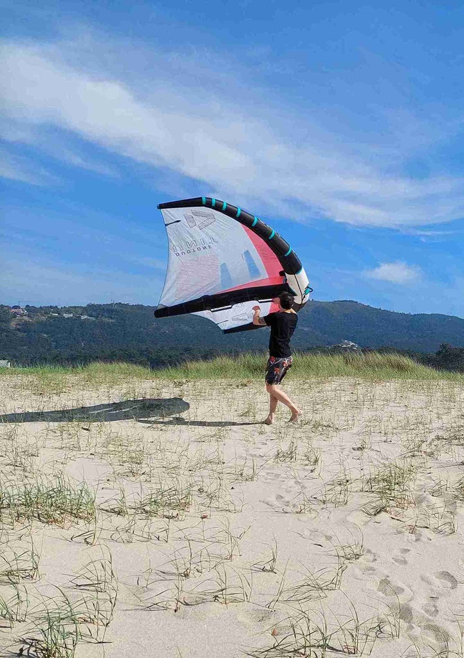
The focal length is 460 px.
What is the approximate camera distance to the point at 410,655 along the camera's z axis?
2611 millimetres

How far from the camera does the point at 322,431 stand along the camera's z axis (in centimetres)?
801

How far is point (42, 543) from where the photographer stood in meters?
3.71

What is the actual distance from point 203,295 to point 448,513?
22.1 feet

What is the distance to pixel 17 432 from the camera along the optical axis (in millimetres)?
7254

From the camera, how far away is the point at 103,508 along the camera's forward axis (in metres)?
4.43

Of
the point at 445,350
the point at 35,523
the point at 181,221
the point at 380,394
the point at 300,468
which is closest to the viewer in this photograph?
the point at 35,523

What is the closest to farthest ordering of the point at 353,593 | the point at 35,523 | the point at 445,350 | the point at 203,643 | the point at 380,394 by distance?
the point at 203,643, the point at 353,593, the point at 35,523, the point at 380,394, the point at 445,350

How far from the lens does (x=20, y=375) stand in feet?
47.2

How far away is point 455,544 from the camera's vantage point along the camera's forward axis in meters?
3.98

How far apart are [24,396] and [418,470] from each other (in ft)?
28.8

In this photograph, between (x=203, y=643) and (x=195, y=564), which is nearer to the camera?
(x=203, y=643)

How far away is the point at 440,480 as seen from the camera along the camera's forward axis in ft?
17.6

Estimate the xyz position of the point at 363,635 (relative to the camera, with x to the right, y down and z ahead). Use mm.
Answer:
(791, 1843, 2779)

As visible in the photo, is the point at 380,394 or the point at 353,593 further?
the point at 380,394

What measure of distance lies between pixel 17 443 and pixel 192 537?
3772mm

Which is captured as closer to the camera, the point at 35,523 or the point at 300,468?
the point at 35,523

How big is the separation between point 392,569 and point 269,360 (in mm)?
4830

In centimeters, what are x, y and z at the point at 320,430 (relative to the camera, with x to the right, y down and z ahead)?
(156, 178, 810)

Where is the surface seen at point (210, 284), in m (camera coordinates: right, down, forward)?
(-0.47, -0.98, 10.21)

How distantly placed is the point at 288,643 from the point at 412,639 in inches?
29.5

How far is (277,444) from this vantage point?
7.14 meters

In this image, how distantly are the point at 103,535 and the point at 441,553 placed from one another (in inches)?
112
